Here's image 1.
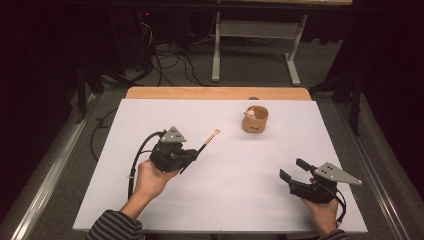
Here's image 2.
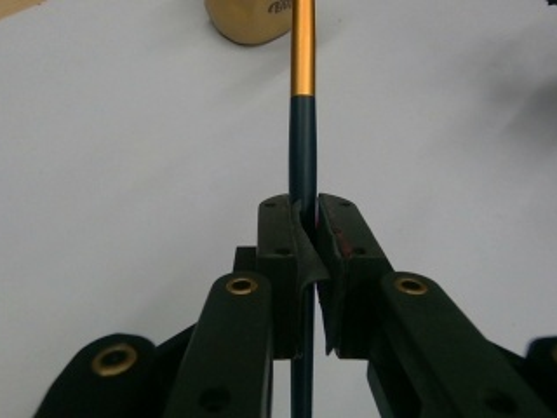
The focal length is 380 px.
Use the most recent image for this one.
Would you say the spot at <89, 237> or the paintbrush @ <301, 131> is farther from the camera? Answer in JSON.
{"estimate": "spot at <89, 237>"}

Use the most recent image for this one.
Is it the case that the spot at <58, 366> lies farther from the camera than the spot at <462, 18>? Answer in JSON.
{"estimate": false}

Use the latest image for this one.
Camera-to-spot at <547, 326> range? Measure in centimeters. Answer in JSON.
{"estimate_cm": 22.6}

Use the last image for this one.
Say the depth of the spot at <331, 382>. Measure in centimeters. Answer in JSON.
{"estimate_cm": 19.5}

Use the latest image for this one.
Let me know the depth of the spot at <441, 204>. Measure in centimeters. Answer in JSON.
{"estimate_cm": 26.3}

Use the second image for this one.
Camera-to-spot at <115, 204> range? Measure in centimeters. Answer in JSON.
{"estimate_cm": 23.1}

